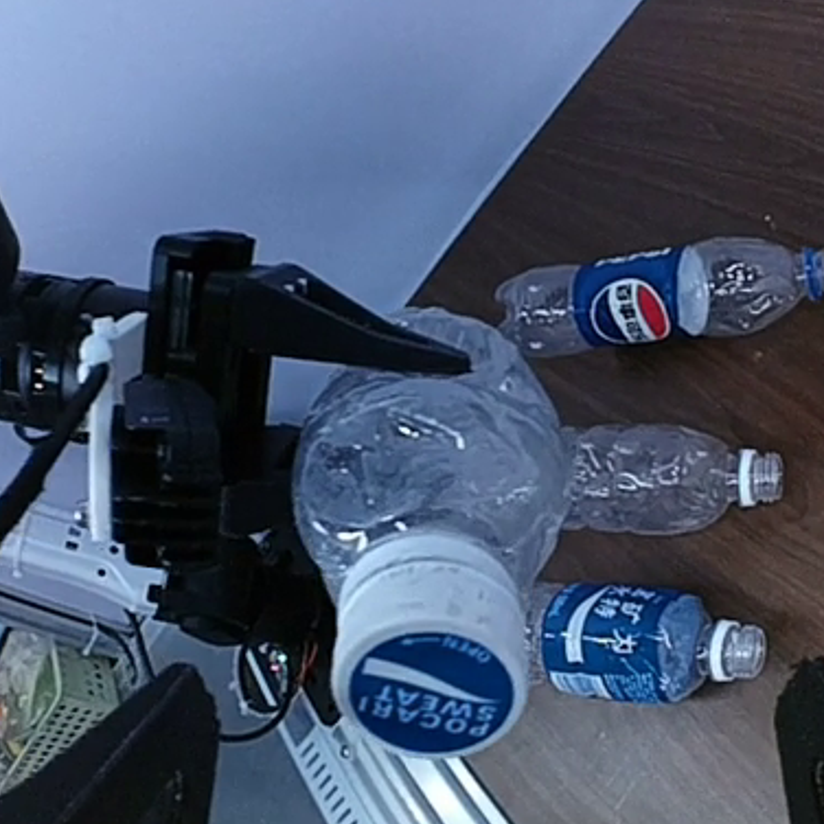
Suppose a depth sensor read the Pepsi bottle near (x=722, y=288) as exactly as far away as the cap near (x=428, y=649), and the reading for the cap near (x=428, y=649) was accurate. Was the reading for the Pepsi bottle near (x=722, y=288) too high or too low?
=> too low
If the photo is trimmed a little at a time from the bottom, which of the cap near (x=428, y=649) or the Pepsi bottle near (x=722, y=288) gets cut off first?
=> the cap
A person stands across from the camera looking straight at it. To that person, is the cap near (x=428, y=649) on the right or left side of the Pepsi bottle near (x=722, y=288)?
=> right
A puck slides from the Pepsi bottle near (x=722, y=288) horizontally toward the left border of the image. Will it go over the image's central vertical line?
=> yes
